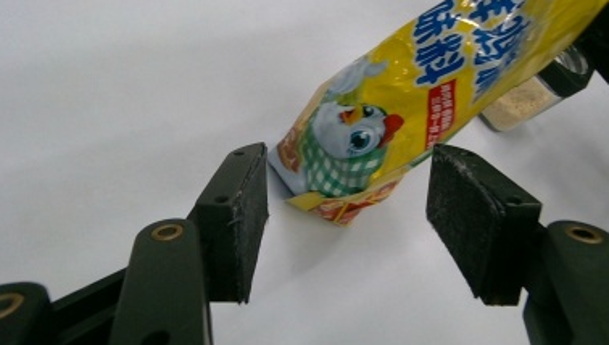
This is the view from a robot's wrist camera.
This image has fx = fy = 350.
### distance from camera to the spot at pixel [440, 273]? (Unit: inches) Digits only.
9.8

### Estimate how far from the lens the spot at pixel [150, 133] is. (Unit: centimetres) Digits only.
20.4

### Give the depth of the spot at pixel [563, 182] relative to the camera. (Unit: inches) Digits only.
14.2

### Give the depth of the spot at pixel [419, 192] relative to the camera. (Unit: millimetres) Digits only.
271

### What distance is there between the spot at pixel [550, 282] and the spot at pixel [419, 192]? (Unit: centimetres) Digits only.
21.0

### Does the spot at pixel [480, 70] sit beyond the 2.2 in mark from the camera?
yep

